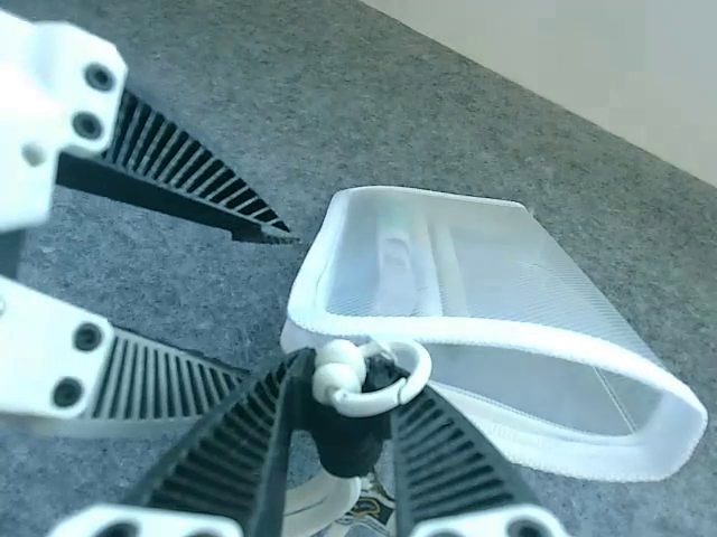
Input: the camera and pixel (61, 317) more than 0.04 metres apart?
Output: yes
